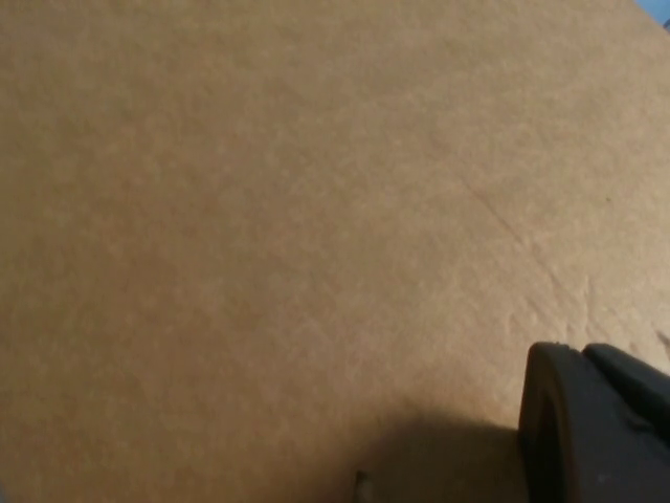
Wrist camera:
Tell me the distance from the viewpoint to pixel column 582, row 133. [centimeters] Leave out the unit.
19.4
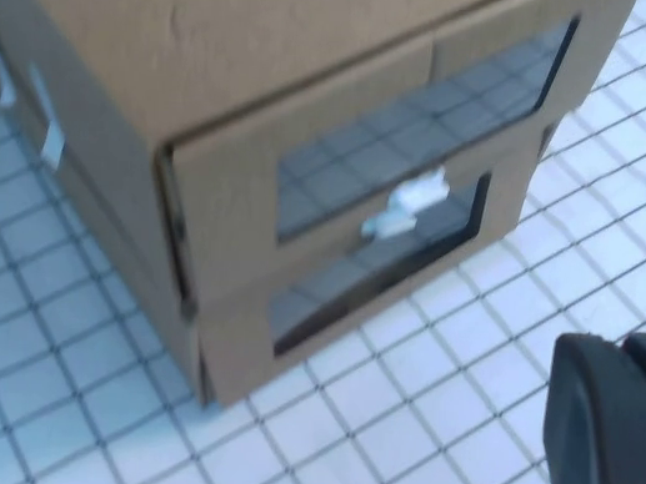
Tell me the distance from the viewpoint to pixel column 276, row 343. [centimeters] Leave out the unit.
50.0
